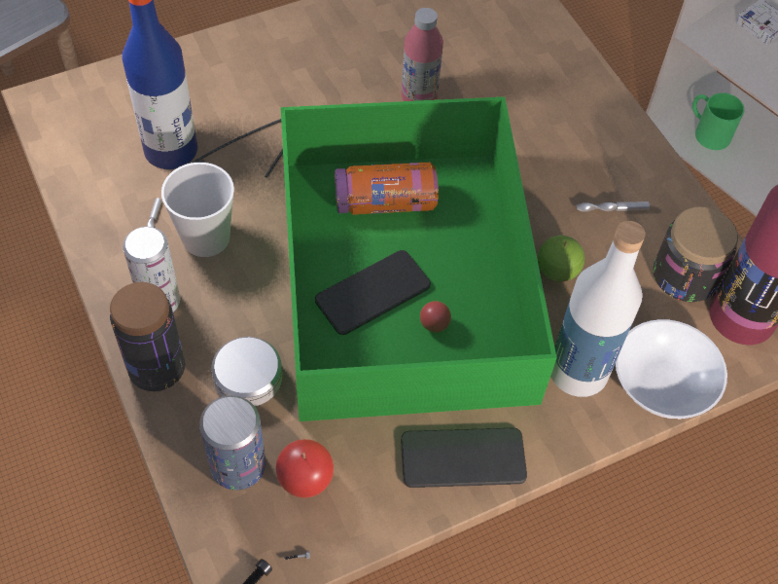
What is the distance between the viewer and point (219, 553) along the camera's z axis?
50.27 inches

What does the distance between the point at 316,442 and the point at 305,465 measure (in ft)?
0.124

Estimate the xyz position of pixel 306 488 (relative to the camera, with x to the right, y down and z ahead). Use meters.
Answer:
(-0.093, 0.223, 1.275)

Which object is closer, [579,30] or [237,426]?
[237,426]

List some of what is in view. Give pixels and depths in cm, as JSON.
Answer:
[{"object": "jar", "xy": [386, 188], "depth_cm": 148.7}]

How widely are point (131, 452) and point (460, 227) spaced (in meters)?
0.925

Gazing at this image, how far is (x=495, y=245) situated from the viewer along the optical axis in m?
1.515

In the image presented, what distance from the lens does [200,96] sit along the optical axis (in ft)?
5.385

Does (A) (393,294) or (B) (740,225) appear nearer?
(A) (393,294)

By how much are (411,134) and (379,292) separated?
0.236 m

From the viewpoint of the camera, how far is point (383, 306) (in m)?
1.448

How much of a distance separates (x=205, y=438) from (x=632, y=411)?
530 mm

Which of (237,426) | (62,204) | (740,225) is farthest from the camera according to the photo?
(740,225)

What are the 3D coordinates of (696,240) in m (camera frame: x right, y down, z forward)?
(0.387, -0.064, 1.409)

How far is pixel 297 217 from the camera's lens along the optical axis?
5.013ft

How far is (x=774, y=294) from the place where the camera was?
4.417 ft

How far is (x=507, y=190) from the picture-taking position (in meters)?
1.499

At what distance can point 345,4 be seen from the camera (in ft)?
5.754
